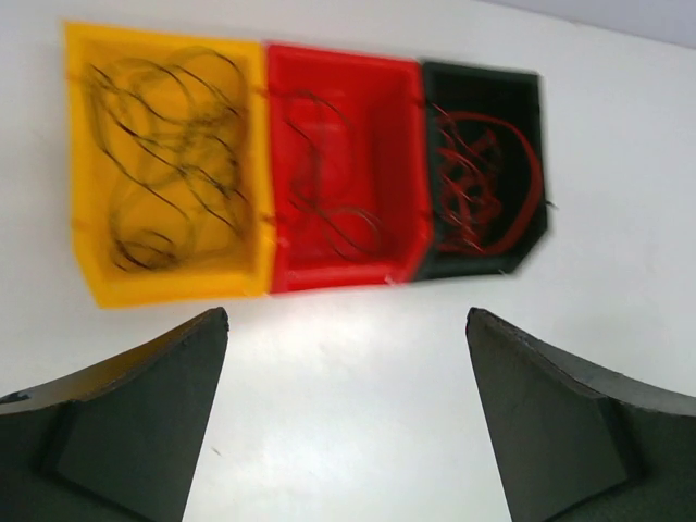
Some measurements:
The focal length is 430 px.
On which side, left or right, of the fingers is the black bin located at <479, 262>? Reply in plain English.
Right.
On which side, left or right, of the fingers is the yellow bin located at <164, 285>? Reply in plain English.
Left.
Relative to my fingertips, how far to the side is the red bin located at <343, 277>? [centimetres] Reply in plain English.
Should be 0.5 centimeters to the left.
